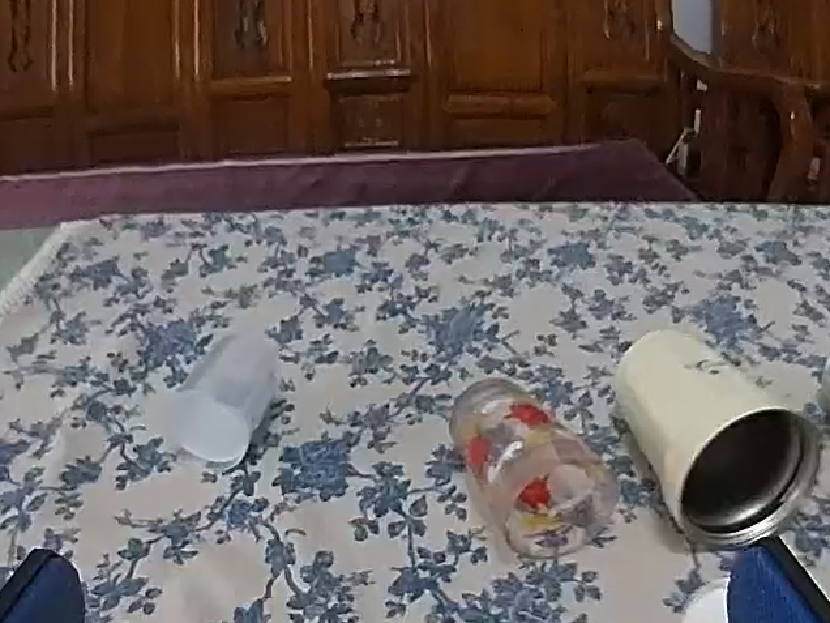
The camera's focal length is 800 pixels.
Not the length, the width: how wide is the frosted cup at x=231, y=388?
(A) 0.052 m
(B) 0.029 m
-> A
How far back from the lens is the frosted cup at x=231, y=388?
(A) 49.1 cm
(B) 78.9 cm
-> A
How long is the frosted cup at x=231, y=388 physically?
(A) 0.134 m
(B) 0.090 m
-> B
